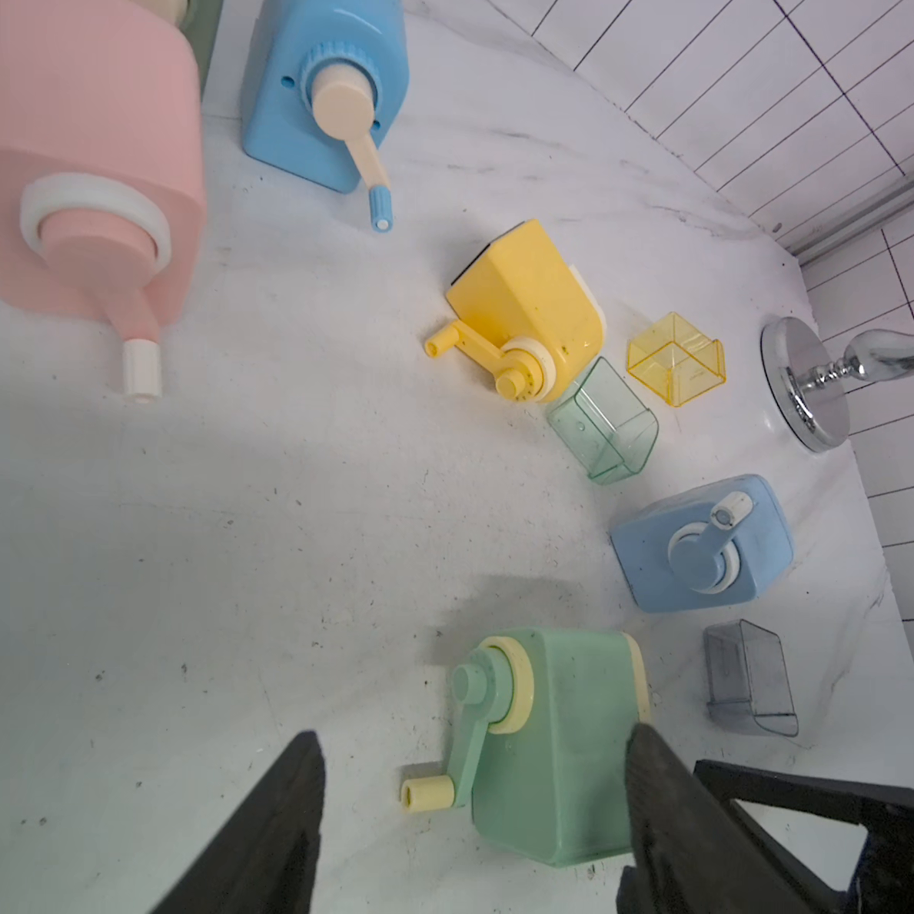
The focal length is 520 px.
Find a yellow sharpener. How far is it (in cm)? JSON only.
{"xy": [528, 329], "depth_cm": 27.6}
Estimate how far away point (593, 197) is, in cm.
43.8
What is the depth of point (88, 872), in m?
0.148
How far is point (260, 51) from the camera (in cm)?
22.2
